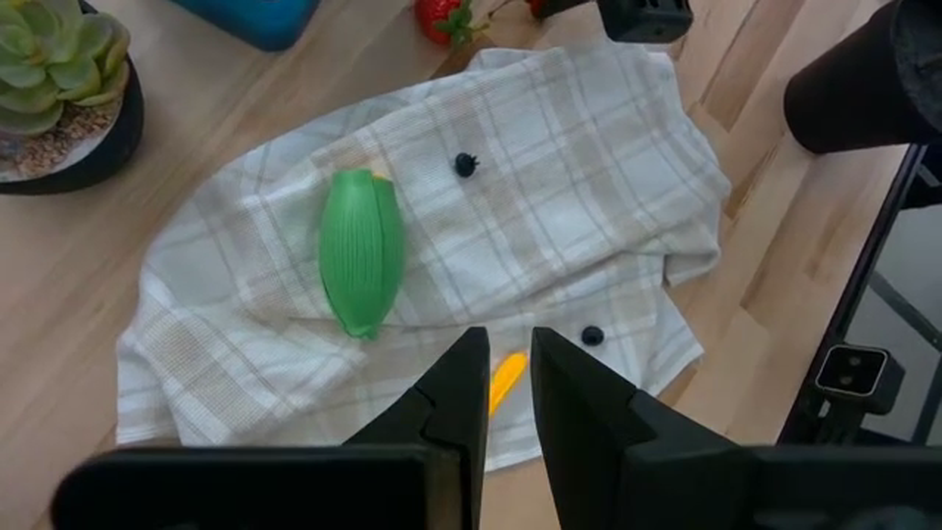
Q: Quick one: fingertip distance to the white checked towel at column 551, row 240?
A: The gap is 22.8 cm.
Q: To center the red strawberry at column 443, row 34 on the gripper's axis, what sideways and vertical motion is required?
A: Go 3.2 cm left and 9.5 cm up.
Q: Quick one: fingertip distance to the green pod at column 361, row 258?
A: The gap is 15.4 cm.
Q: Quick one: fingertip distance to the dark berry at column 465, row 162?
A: The gap is 21.1 cm.
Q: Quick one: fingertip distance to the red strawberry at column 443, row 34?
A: The gap is 28.2 cm.
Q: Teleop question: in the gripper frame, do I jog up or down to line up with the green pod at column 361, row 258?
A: Move down.
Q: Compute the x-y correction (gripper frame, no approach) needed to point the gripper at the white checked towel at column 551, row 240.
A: You'd move 4.2 cm right and 3.9 cm down.
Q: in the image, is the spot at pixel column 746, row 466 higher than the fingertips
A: No.
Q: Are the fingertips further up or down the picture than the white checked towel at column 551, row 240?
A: In the picture, the fingertips appear further down.
